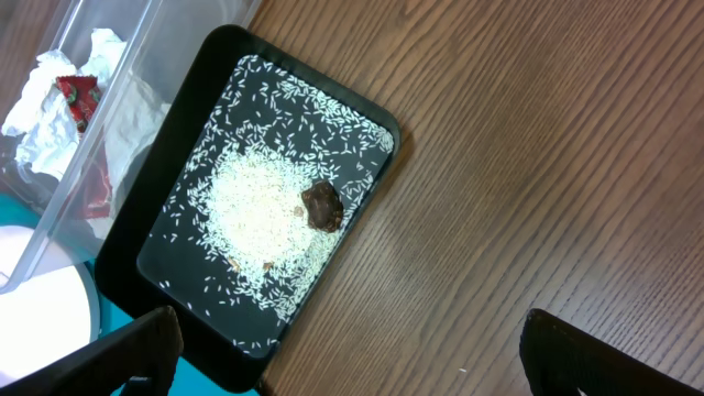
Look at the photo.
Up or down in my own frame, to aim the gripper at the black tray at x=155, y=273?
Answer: Down
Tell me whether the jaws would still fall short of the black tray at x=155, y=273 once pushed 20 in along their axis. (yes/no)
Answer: No
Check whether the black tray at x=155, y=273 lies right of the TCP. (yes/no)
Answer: No
